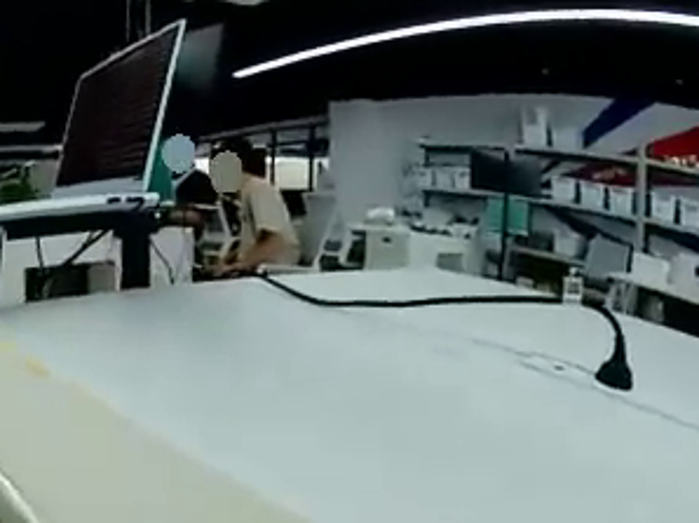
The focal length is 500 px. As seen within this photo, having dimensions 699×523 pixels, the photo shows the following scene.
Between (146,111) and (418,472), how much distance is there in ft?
1.801

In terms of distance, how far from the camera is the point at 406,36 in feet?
13.301

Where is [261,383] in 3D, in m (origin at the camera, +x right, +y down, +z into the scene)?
(-0.053, 0.075, 0.293)

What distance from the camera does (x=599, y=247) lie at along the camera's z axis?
4325mm

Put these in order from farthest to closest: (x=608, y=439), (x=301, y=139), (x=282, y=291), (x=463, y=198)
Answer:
(x=301, y=139)
(x=463, y=198)
(x=282, y=291)
(x=608, y=439)

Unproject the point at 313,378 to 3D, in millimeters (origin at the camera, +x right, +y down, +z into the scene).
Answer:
(-23, 76, 316)

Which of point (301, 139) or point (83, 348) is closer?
point (83, 348)

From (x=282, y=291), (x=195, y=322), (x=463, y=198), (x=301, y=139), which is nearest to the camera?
(x=195, y=322)

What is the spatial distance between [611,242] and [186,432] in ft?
15.832

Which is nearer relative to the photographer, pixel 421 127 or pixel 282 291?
pixel 282 291

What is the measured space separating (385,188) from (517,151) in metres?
1.668

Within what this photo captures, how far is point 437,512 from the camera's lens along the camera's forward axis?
0.572ft

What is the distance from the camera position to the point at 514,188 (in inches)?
140.62

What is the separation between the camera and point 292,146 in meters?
6.011

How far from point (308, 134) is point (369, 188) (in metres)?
0.979

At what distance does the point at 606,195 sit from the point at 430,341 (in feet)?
15.307

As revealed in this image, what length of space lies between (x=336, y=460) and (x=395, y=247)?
3.241 metres

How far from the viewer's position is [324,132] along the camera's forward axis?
6.040 metres

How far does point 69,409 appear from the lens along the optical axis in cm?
14.9

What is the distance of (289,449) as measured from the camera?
21.4 cm

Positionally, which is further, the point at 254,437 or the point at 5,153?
the point at 5,153

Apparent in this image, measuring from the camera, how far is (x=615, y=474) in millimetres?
221

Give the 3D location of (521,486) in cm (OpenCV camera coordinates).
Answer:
(8.5, 9.5, 20.3)
